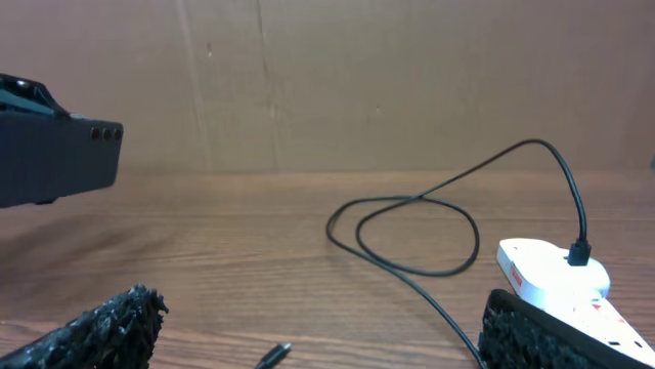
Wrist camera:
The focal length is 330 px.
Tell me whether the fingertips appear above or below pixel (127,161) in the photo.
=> Below
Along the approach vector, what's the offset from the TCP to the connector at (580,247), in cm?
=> 16.1 cm
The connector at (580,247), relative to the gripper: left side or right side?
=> Right
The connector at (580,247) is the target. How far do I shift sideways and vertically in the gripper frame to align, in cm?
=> Right by 21.6 cm, down by 9.4 cm
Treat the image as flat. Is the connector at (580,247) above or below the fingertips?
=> Above
